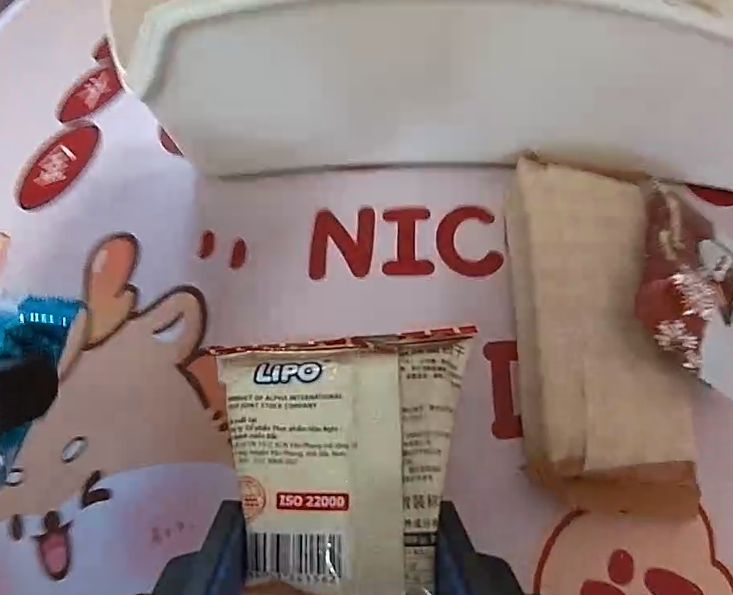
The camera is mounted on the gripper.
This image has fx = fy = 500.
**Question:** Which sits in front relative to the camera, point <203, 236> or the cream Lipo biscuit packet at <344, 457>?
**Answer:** the cream Lipo biscuit packet at <344, 457>

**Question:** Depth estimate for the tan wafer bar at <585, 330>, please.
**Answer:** 13.8 cm

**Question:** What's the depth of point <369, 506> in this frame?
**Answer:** 9.8 cm

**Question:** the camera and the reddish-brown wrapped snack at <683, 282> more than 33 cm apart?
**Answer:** no

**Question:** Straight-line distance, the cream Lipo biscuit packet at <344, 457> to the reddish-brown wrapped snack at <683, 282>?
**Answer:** 11.6 cm

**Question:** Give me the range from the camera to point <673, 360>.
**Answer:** 12.8 cm

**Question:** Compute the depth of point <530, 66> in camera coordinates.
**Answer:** 14.0 cm

